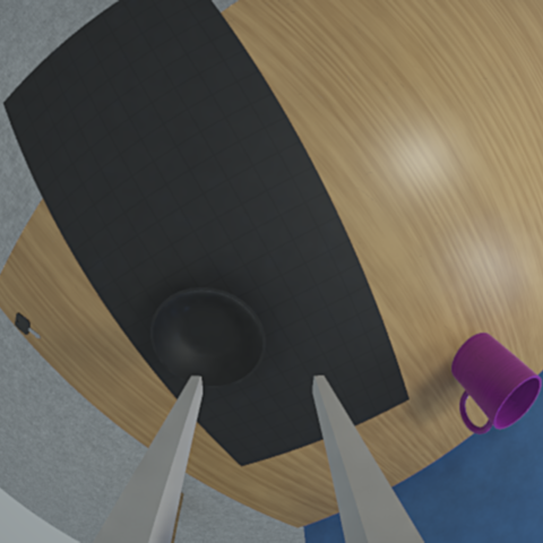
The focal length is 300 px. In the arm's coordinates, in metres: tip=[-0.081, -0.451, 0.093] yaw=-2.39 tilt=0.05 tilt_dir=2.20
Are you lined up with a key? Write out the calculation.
Key: pixel (25, 325)
Spot straight below the gripper: (258, 289)
Error right in the picture ≈ -0.312 m
Error up in the picture ≈ -0.057 m
Picture right, in the arm's axes = (cos(yaw), sin(yaw)) = (cos(-2.39), sin(-2.39)) = (-0.731, -0.683)
Picture up, in the arm's axes = (-sin(yaw), cos(yaw)) = (0.683, -0.731)
Move = error right × picture right + error up × picture up = -0.312 × (-0.731, -0.683) + (-0.057) × (0.683, -0.731) = (0.189, 0.255) m
Target = tip + move = (-0.081, -0.451) + (0.189, 0.255) = (0.108, -0.196) m
Length of the move = √(0.189² + 0.255²) = 0.317 m
Lined up (within 0.02 m)? 0.317 ≥ 0.02, so no
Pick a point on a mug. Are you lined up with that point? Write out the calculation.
Mug: pixel (493, 382)
Spot straight below the gripper: (258, 289)
Error right in the picture ≈ 0.263 m
Error up in the picture ≈ -0.086 m
Picture right, in the arm's axes = (cos(yaw), sin(yaw)) = (cos(-2.39), sin(-2.39)) = (-0.731, -0.683)
Picture up, in the arm's axes = (-sin(yaw), cos(yaw)) = (0.683, -0.731)
Move = error right × picture right + error up × picture up = 0.263 × (-0.731, -0.683) + (-0.086) × (0.683, -0.731) = (-0.251, -0.117) m
Target = tip + move = (-0.081, -0.451) + (-0.251, -0.117) = (-0.332, -0.568) m
Length of the move = √((-0.251)² + (-0.117)²) = 0.277 m
Lined up (within 0.02 m)? 0.277 ≥ 0.02, so no
